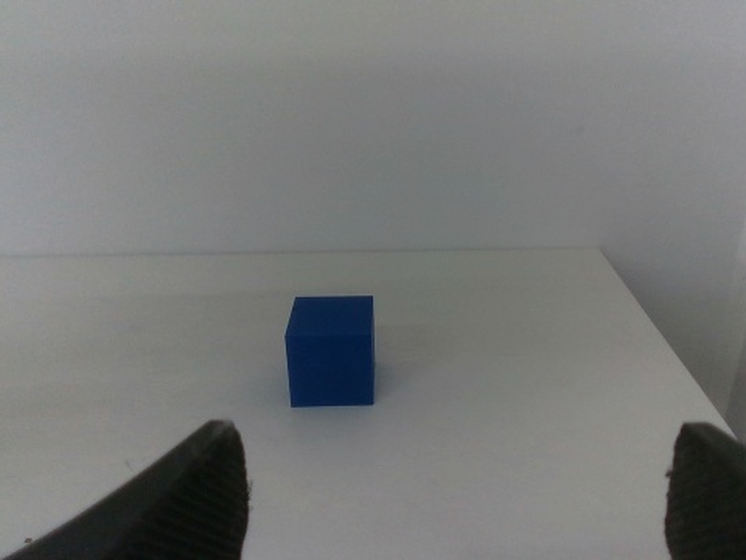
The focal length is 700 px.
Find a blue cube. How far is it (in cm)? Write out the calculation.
Location: (328, 332)
Edges: (328, 298), (331, 405)
Size in pixels = sqrt((331 - 328)**2 + (405 - 298)**2) = 107 px
Real size ~ 6.8 cm
Distance = focal length * real size / size in pixels = 700 * 6.8 / 107 = 44.5 cm
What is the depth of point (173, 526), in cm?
8.8
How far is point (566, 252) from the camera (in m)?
0.659
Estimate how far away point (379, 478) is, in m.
0.367
